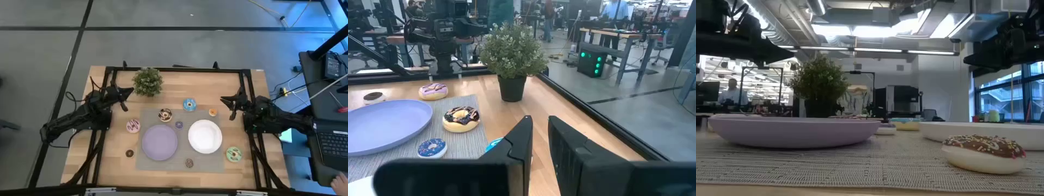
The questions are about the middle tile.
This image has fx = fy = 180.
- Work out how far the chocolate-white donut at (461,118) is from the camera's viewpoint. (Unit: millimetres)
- The camera is 389 mm from the chocolate-white donut at (461,118).
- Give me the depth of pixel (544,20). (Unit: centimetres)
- Maybe 412.7 cm.
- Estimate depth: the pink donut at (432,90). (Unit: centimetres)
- The camera is 52.4 cm from the pink donut at (432,90).
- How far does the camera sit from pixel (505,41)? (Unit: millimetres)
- The depth is 431 mm.
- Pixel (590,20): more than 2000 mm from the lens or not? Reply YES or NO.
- YES
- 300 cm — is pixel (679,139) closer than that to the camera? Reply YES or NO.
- YES
